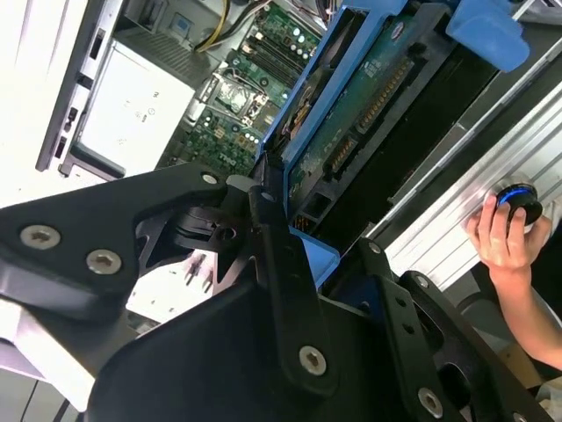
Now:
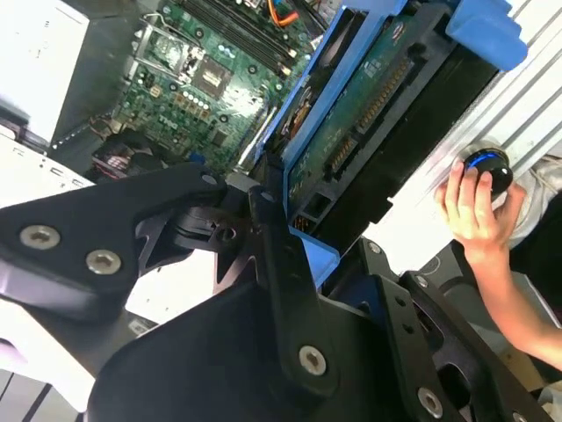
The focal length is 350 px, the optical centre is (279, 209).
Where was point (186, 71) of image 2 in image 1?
[249, 115]
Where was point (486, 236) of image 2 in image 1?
[517, 264]
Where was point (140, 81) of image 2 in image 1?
[205, 124]
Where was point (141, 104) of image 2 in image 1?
[203, 143]
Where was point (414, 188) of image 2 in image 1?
[448, 217]
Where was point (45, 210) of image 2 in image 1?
on the gripper
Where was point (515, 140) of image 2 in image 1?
[543, 174]
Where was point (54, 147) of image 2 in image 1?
hidden
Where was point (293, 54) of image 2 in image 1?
hidden
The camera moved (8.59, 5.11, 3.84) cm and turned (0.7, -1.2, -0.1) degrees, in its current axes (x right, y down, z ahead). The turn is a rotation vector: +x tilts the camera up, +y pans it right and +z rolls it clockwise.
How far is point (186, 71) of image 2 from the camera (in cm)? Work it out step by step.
In image 1: (249, 115)
Lens distortion: small
Corrected for the turn = (249, 115) rotated by (-0.7, 1.2, 0.1) degrees = (257, 120)
Parallax in x = 257 - 186 = 71 px
Pixels from centre = 257 - 279 = -22 px
Depth = (focal length * move right - pixels from centre * move ahead) / parallax = (350 * 8.59 - (-22) * 3.84) / 71 = (3006.5 - (-84.48)) / 71 = 3090.98 / 71 = 43.5 cm
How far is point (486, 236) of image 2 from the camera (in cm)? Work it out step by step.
In image 1: (517, 264)
Lens distortion: small
Corrected for the turn = (517, 264) rotated by (-0.7, 1.2, 0.1) degrees = (528, 270)
Parallax in x = 528 - 486 = 42 px
Pixels from centre = 528 - 279 = 249 px
Depth = (focal length * move right - pixels from centre * move ahead) / parallax = (350 * 8.59 - 249 * 3.84) / 42 = (3006.5 - 956.16) / 42 = 2050.34 / 42 = 48.8 cm
